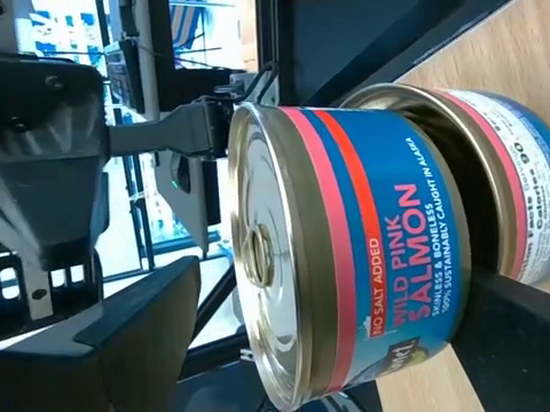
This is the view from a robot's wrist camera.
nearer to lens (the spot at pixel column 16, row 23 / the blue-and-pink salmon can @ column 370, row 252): The blue-and-pink salmon can @ column 370, row 252
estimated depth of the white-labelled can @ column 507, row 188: 3.6 inches
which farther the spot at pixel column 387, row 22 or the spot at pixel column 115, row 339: The spot at pixel column 387, row 22
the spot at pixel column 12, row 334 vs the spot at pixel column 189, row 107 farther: The spot at pixel column 189, row 107
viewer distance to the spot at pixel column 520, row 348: 2.7 inches
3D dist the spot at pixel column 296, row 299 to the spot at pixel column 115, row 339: 1.4 inches
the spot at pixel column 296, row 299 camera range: 3.0 inches
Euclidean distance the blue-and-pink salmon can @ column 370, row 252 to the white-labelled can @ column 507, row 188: 1.7 inches
